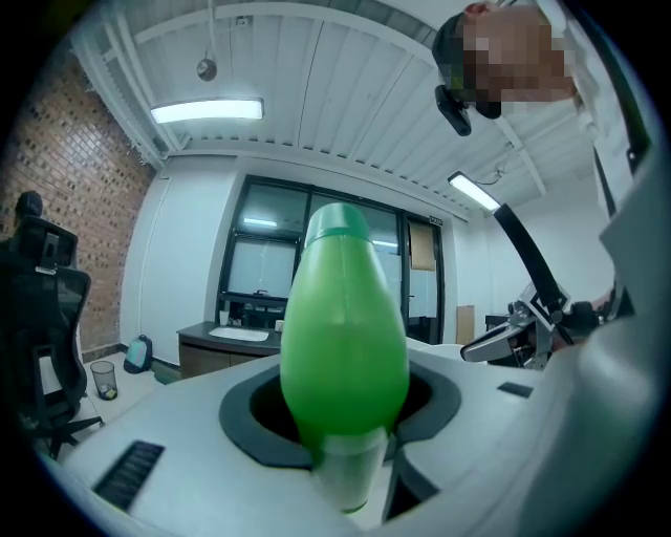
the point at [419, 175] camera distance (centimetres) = 201
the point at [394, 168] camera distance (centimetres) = 196
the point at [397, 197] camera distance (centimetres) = 225
